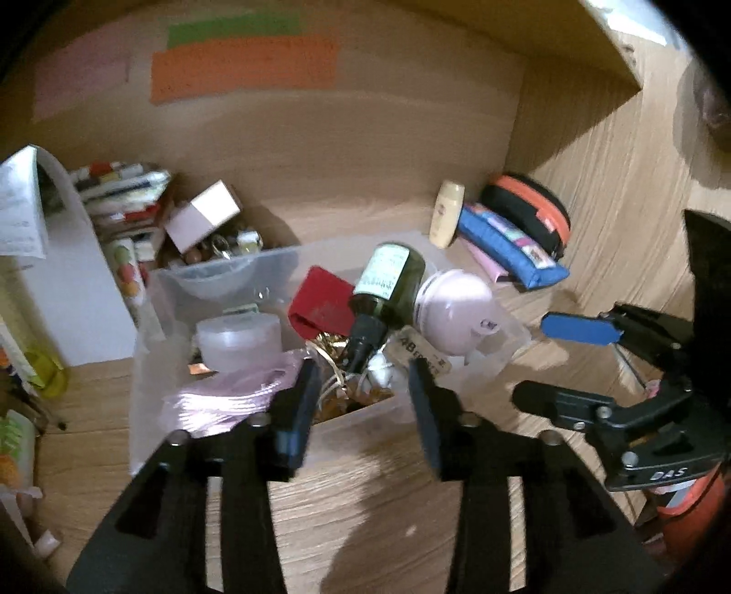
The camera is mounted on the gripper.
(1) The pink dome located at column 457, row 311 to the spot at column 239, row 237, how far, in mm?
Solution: Roughly 217 mm in a straight line.
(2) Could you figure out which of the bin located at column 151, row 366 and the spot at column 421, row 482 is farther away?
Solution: The spot at column 421, row 482 is further.
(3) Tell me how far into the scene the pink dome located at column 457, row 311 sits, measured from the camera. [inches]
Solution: Roughly 6.9 in from the viewpoint.
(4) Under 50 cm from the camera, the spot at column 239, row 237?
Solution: yep
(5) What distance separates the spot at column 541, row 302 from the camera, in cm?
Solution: The camera is 34.0 cm from the spot at column 541, row 302.
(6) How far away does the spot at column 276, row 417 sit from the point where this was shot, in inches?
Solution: Its depth is about 3.1 in.
